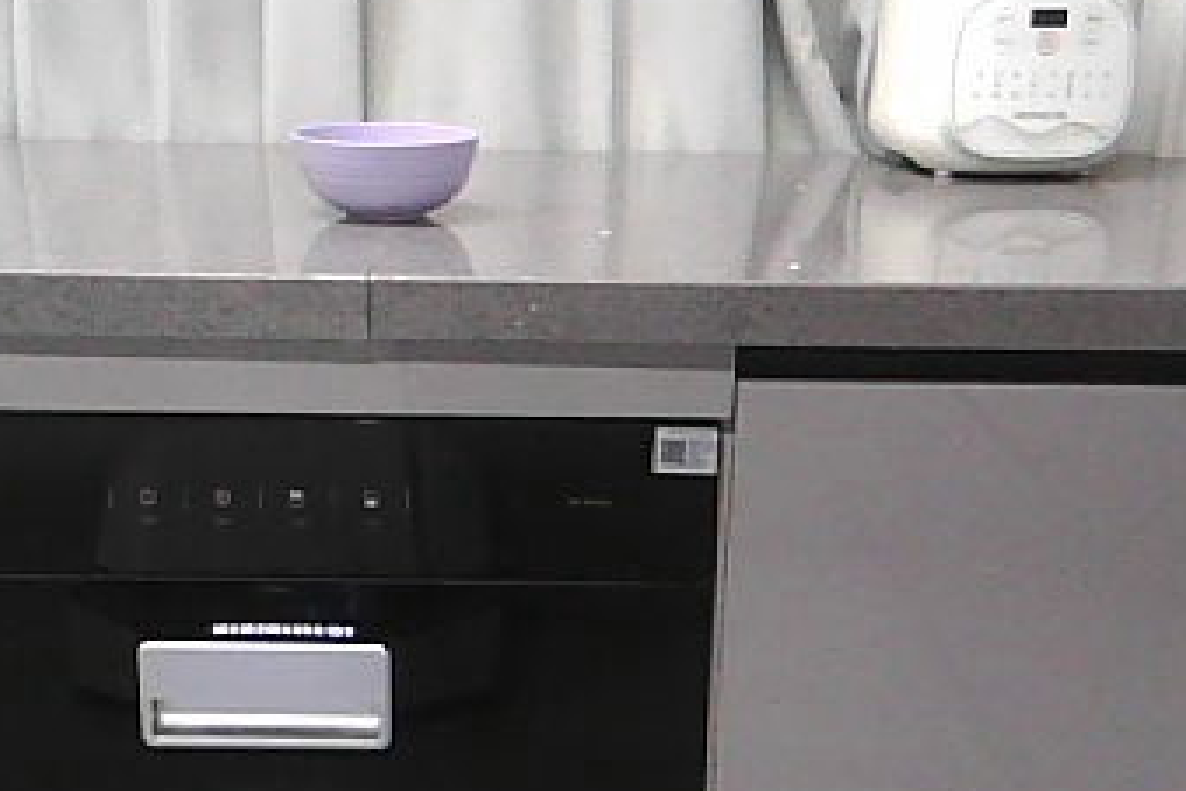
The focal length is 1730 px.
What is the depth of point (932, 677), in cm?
113.2
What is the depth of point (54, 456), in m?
1.09
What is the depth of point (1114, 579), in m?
1.11
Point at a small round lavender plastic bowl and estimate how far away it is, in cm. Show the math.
Position in the image: (383, 169)
Opposite edges: (306, 173), (467, 173)
Size in pixels = 467 - 306 = 161 px
Actual size ≈ 11.1 cm
Depth = focal length × actual size / size in pixels = 1730 × 11.1 / 161 = 119.3 cm
